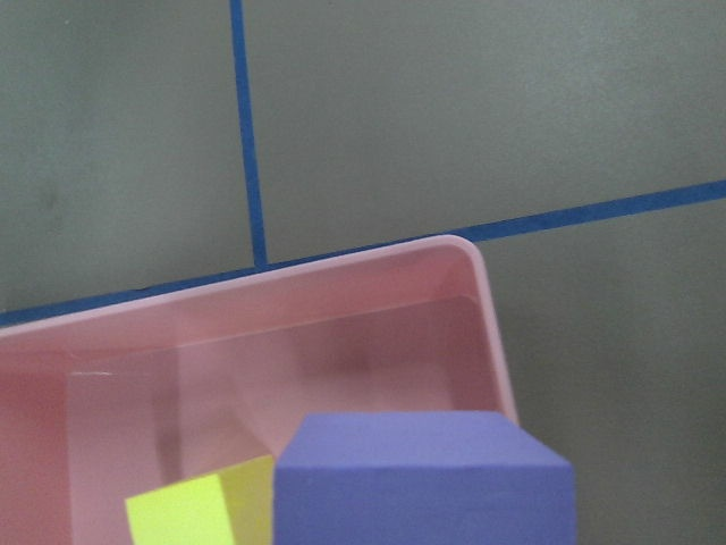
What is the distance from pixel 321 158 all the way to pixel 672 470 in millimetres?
274

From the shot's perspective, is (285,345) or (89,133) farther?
(89,133)

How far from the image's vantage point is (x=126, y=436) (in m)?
0.35

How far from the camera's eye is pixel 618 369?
0.938 ft

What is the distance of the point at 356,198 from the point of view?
343mm

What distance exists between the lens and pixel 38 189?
1.375 feet

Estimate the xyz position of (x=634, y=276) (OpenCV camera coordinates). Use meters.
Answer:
(0.151, 0.003, 0.291)

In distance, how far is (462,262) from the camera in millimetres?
241

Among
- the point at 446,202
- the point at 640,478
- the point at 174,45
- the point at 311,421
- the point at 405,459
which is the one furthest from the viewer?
the point at 174,45

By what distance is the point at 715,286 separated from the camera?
0.28 meters

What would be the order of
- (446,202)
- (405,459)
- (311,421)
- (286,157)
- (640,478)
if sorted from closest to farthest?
1. (405,459)
2. (311,421)
3. (640,478)
4. (446,202)
5. (286,157)

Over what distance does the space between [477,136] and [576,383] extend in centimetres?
15.8

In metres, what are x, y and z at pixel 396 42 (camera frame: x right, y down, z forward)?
(0.022, -0.154, 0.354)

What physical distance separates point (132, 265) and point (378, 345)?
19.5 cm

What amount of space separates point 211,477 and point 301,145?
0.22 metres

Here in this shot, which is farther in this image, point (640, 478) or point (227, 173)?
point (227, 173)

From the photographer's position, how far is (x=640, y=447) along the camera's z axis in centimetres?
27.7

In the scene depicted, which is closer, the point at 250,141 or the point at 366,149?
the point at 366,149

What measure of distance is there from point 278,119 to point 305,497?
31.4cm

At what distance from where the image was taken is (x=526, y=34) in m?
0.33

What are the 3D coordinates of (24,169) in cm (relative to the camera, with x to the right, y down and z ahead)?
(-27.7, -8.3, 42.7)

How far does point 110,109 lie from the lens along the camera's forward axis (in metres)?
0.41

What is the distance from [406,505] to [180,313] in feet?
0.70
